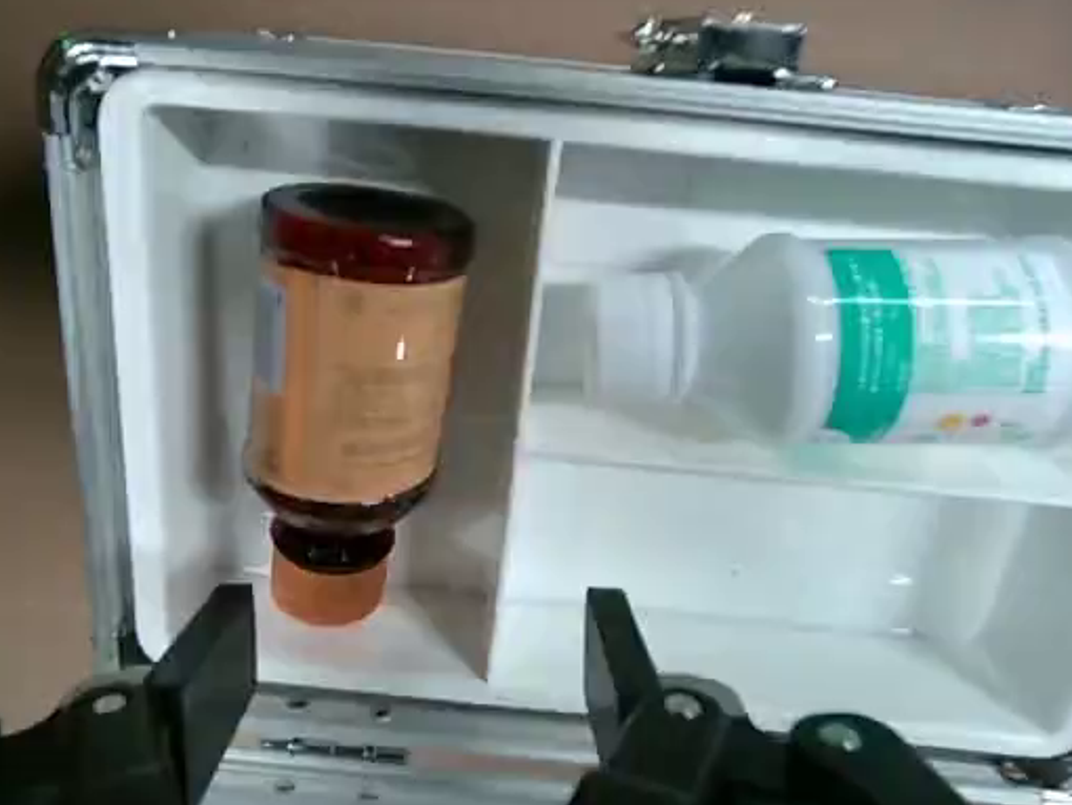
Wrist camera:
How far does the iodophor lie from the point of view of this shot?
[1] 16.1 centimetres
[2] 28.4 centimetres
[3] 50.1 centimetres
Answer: 1
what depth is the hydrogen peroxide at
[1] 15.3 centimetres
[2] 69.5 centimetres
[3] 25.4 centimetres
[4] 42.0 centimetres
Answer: 1
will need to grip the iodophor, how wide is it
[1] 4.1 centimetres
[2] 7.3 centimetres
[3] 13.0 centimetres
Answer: 1
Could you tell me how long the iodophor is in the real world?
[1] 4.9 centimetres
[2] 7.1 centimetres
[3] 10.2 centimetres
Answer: 3
